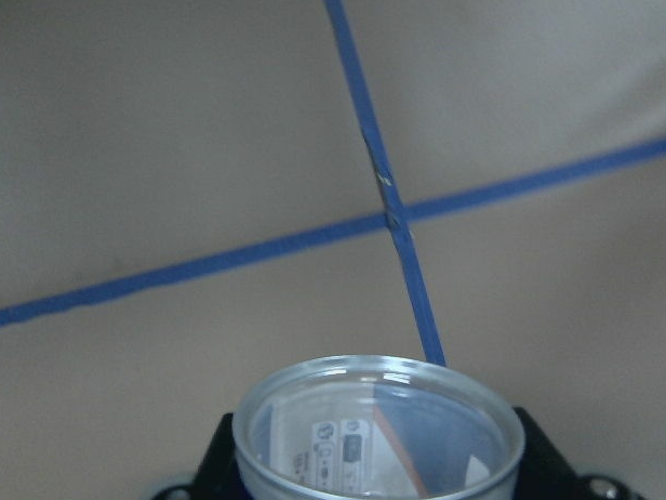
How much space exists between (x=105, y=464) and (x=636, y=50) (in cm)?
37.2

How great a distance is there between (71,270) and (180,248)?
5.5cm

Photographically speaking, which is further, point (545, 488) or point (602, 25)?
point (602, 25)

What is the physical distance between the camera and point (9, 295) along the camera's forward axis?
9.98 inches

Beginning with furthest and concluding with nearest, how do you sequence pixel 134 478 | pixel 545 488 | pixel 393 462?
pixel 134 478 → pixel 393 462 → pixel 545 488

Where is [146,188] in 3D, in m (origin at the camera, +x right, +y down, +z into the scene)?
(-0.097, -0.032, 0.262)

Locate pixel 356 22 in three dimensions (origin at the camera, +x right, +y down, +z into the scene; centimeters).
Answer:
(1.3, -12.6, 27.7)

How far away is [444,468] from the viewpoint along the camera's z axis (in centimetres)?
17.9

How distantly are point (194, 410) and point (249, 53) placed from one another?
0.627 feet

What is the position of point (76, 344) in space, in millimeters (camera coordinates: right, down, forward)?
(-131, 48, 256)

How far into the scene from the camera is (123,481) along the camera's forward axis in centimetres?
25.5

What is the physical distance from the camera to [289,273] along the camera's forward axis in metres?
0.267

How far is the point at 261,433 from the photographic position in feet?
0.562

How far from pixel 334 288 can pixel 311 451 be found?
0.100 metres

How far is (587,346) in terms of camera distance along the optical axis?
0.282 meters

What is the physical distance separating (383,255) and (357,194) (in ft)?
0.119

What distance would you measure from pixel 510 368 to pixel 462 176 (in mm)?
109

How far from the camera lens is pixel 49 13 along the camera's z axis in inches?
10.29

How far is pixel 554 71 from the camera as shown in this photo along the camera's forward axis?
287 millimetres

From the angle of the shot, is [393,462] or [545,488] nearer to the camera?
[545,488]

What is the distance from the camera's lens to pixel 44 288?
0.255 m

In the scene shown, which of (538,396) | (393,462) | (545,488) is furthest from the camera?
(538,396)

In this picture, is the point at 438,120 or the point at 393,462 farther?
the point at 438,120
